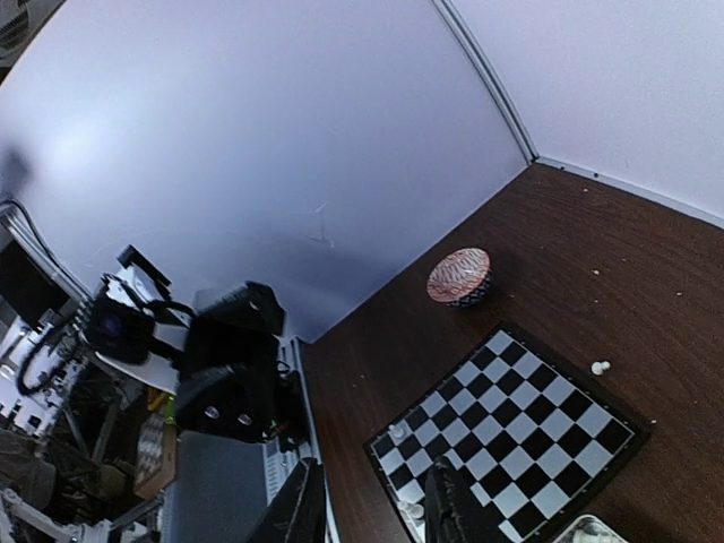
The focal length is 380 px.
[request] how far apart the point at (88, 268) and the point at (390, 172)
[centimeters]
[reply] 71.1 cm
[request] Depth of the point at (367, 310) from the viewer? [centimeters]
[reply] 81.3 cm
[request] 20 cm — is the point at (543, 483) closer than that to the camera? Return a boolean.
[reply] false
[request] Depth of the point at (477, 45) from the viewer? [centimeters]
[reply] 71.5 cm
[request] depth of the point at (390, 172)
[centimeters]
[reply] 80.6 cm
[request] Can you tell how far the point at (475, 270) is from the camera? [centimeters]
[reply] 62.7 cm
